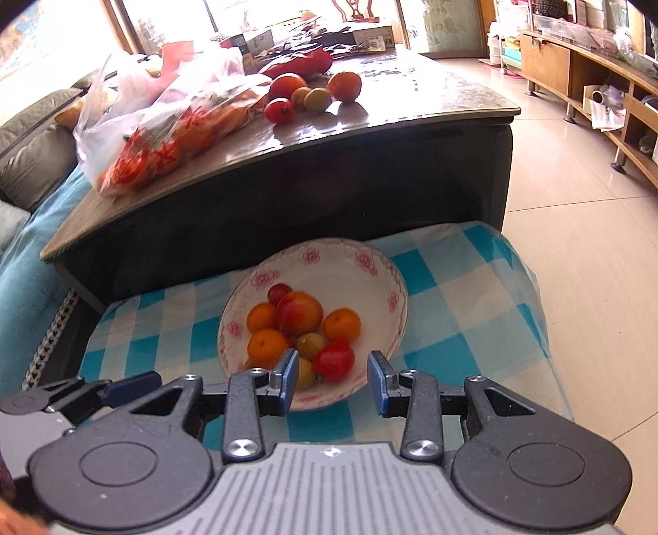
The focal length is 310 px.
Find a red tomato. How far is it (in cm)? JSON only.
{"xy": [334, 361], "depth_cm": 23.5}
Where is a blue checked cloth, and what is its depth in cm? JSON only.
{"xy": [476, 315], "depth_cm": 25.2}
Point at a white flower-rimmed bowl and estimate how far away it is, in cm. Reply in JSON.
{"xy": [348, 273], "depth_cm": 31.3}
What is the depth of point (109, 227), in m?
0.289
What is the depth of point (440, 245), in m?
0.316
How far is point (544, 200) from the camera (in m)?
0.683
